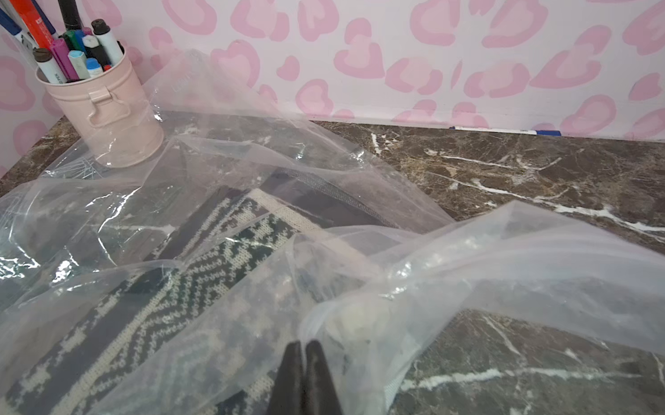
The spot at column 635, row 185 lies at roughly 15 in from the camera.
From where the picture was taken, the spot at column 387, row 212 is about 14 in away.
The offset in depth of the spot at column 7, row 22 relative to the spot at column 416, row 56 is -6 in.
